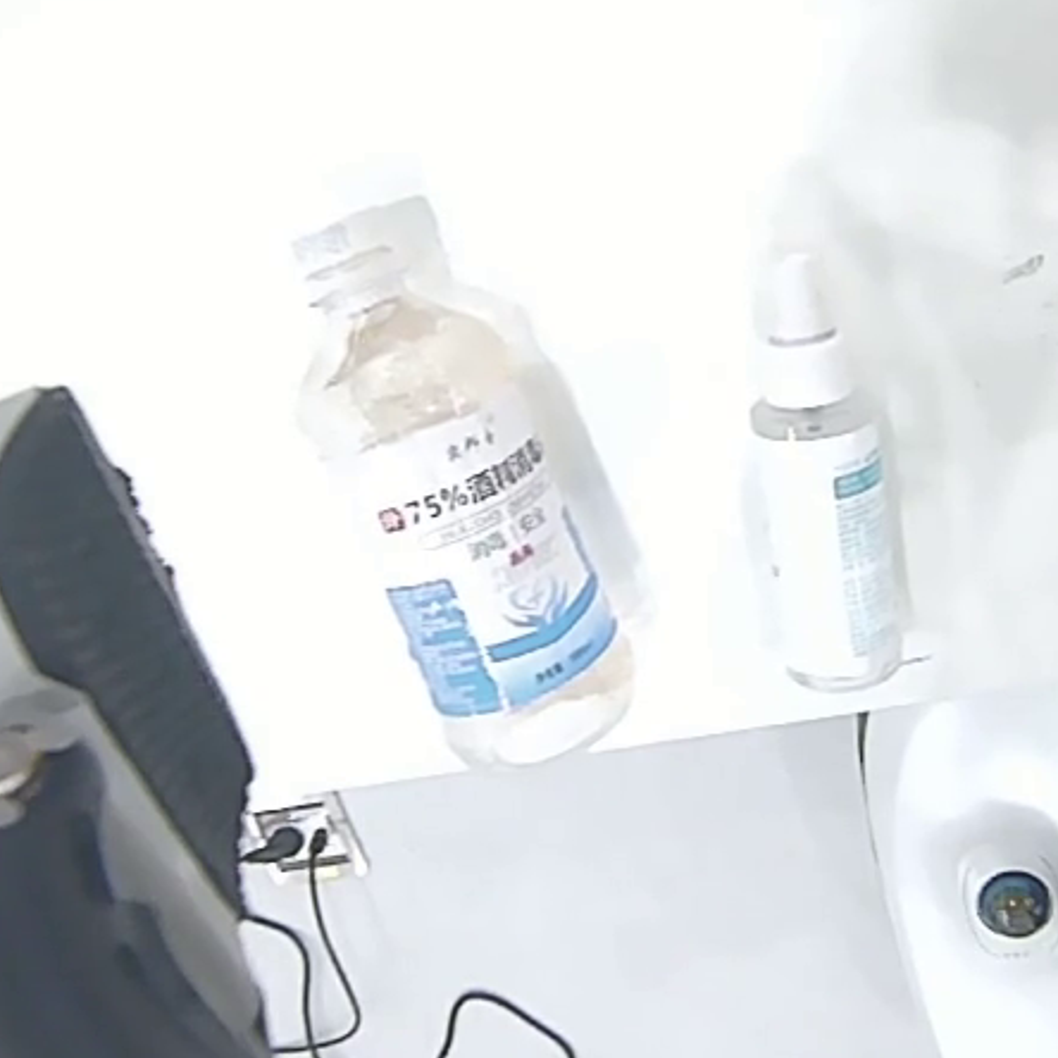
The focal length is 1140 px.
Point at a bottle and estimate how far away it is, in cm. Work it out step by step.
Pixel: (413, 406)
Edge pixels: (332, 228), (572, 747)
Size in the image = sqrt((572 - 332)^2 + (747 - 228)^2) = 572 px
True size: about 17.4 cm
Depth = focal length * true size / size in the image = 1140 * 17.4 / 572 = 34.7 cm
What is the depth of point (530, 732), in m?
0.353
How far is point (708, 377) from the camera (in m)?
0.376
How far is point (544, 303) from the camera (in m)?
0.373
